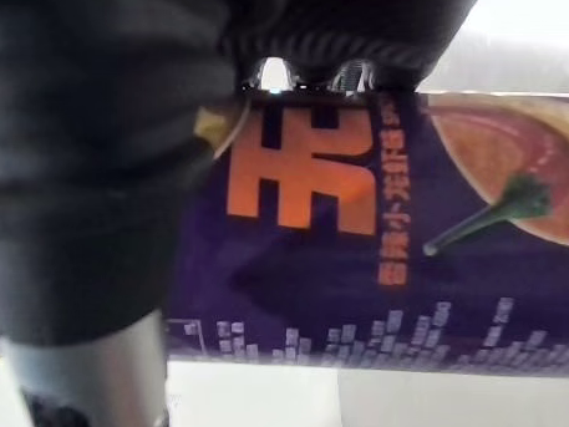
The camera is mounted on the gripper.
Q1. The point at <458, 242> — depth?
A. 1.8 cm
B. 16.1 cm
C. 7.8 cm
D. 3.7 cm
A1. C

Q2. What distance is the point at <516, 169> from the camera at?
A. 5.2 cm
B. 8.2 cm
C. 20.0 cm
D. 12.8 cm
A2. B

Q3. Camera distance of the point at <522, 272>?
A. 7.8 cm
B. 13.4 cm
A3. A

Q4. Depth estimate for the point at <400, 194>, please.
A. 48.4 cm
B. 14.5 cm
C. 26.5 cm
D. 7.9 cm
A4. D

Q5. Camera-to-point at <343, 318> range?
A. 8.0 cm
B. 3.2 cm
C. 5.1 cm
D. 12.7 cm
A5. A

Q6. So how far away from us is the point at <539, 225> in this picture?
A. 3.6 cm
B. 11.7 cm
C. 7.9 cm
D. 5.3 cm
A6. C

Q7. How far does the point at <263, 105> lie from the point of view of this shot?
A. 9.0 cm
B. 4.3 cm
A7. A

